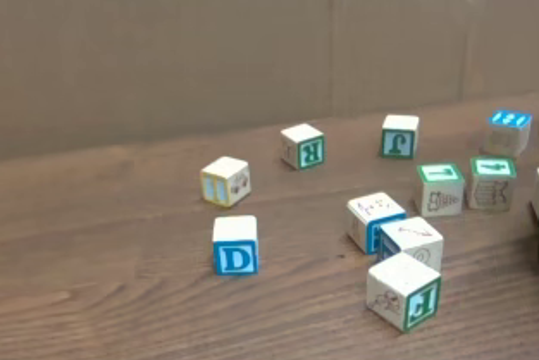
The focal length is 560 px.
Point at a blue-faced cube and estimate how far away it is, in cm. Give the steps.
Position in the image: (376, 209)
Opposite edges: (352, 238), (387, 196)
Apparent size = √((387 − 352)² + (238 − 196)²) = 55 px
Physical size ≈ 3.9 cm
Depth = focal length × physical size / apparent size = 560 × 3.9 / 55 = 39.7 cm
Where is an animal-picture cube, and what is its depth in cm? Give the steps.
Position in the image: (226, 174)
Opposite edges: (202, 181), (250, 181)
Apparent size = 250 − 202 = 48 px
Physical size ≈ 4.1 cm
Depth = focal length × physical size / apparent size = 560 × 4.1 / 48 = 47.8 cm
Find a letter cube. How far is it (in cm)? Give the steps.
Position in the image: (402, 281)
Opposite edges: (371, 267), (436, 313)
Apparent size = √((436 − 371)² + (313 − 267)²) = 80 px
Physical size ≈ 4.7 cm
Depth = focal length × physical size / apparent size = 560 × 4.7 / 80 = 32.9 cm
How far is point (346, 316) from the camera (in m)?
0.34
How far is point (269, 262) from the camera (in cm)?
40.0
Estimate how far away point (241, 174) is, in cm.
47.0
